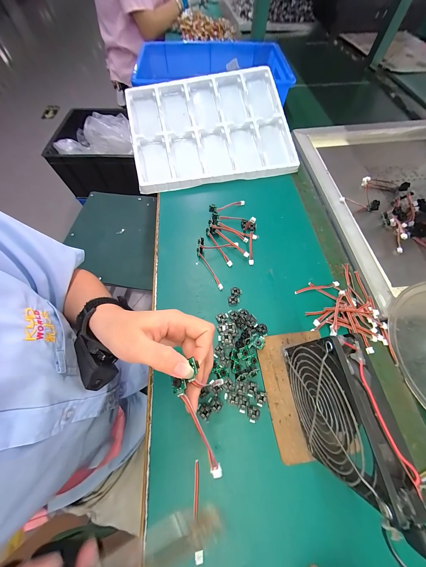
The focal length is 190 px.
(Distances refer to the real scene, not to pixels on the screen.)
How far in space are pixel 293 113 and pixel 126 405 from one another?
101.6cm

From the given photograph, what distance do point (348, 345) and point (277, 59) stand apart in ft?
3.05

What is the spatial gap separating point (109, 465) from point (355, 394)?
0.41 m

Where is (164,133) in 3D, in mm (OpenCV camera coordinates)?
(-112, -345, 445)

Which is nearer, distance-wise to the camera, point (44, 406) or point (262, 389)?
point (44, 406)

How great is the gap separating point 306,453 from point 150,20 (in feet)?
4.45

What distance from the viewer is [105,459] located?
304 mm

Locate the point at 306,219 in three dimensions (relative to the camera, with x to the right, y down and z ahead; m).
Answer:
(0.191, -0.131, 0.396)

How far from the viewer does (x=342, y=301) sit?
12.21 inches

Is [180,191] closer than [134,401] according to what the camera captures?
No

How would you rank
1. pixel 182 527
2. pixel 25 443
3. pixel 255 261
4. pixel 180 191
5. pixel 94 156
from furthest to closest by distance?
pixel 94 156 → pixel 180 191 → pixel 255 261 → pixel 25 443 → pixel 182 527

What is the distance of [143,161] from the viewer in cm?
42.7

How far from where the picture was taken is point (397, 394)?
0.856ft

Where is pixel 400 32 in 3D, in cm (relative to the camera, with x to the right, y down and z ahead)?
(86.1, -115.1, 88.9)

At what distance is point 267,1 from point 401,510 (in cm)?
113.9

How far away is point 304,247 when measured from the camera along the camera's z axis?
365 millimetres

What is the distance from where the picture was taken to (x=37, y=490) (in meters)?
0.19

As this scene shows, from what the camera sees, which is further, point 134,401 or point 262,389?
point 134,401

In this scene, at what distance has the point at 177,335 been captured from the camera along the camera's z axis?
0.599 ft

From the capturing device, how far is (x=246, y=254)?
34.0 centimetres

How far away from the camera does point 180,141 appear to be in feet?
1.51

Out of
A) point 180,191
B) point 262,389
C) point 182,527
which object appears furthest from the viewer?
point 180,191

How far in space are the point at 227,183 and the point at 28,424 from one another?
488 mm
